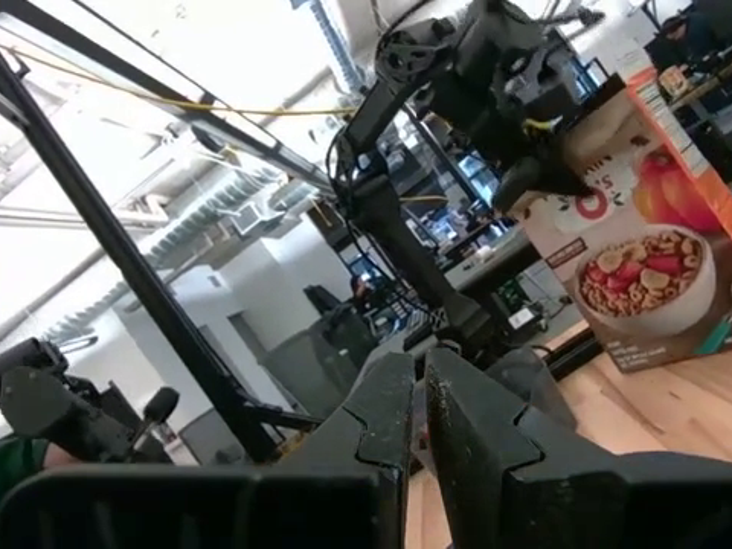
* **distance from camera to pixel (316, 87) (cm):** 479.1
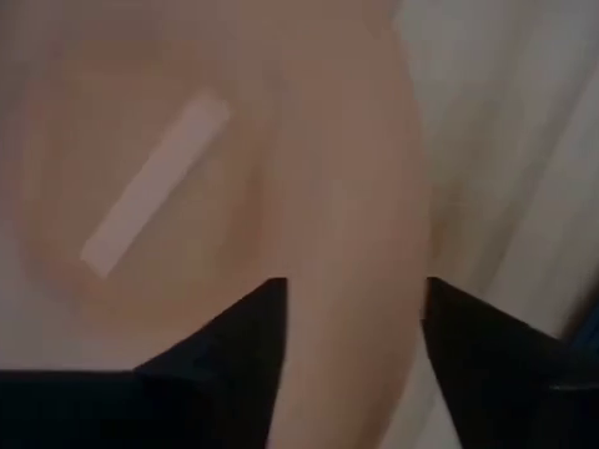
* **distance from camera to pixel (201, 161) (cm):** 12.5
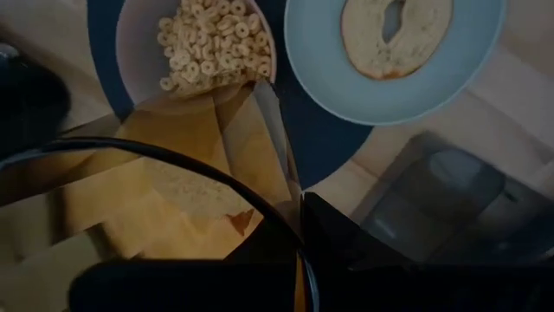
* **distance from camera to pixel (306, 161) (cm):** 35.6
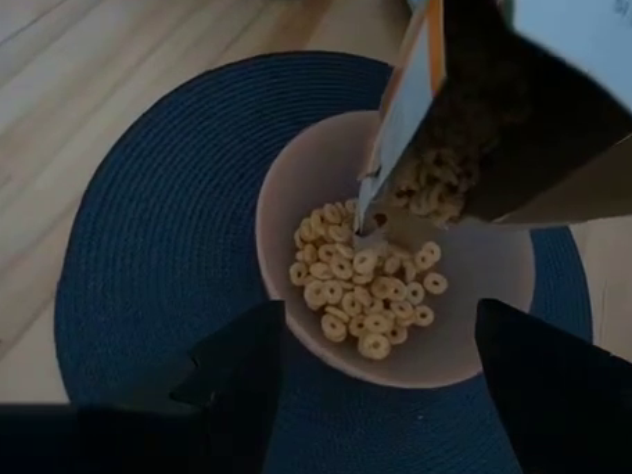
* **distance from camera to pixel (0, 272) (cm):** 26.8
